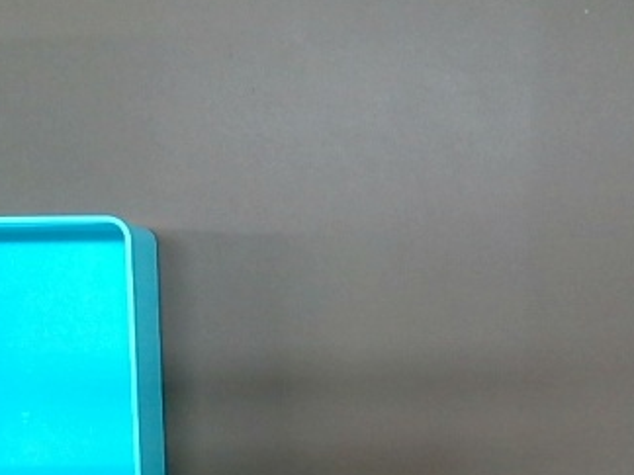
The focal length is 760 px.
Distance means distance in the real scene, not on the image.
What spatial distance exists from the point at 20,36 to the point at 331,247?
288mm

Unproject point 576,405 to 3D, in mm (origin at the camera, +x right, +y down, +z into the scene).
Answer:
(209, 135, 594)

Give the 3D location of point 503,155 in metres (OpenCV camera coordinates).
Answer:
(0.145, -0.063, 0.591)

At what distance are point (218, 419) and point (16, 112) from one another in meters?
0.287

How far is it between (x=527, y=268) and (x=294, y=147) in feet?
0.673

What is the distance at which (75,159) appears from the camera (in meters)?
0.603

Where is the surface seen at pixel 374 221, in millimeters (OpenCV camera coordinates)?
(45, -11, 596)

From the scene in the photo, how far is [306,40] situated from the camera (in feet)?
1.949

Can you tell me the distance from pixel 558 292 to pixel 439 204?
118mm

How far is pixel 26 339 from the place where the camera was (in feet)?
1.994

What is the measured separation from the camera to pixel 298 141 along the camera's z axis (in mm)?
597

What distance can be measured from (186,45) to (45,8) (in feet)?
0.364

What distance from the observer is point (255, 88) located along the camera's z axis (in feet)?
1.957

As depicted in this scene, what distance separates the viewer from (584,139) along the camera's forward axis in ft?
1.929

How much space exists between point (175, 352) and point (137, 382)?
9.9 centimetres

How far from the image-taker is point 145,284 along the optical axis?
1.806ft

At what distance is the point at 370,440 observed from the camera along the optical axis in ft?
1.972

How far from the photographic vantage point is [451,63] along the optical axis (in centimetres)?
59.0
